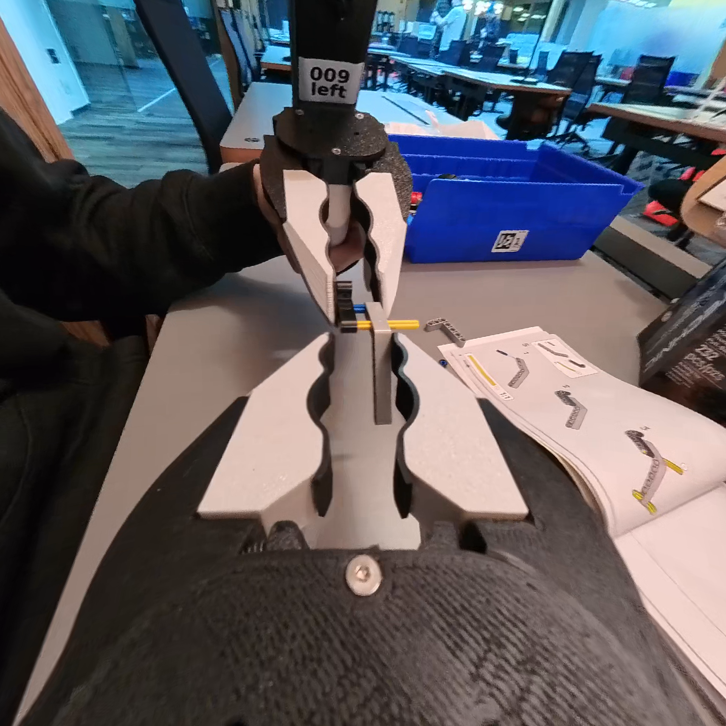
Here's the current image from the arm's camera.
the grey angled beam near (445, 330) z-depth: 30.6 centimetres
range the surface at (425, 324) to the grey angled beam near (445, 330): 2.1 centimetres
camera depth of the surface at (385, 536): 17.8 centimetres
farthest of the surface at (138, 448) and the surface at (466, 345): the surface at (466, 345)
farther target (the surface at (565, 354), the surface at (394, 415)): the surface at (565, 354)
the surface at (441, 672) observed depth: 4.0 centimetres
the surface at (425, 324) distance from lens: 30.9 centimetres
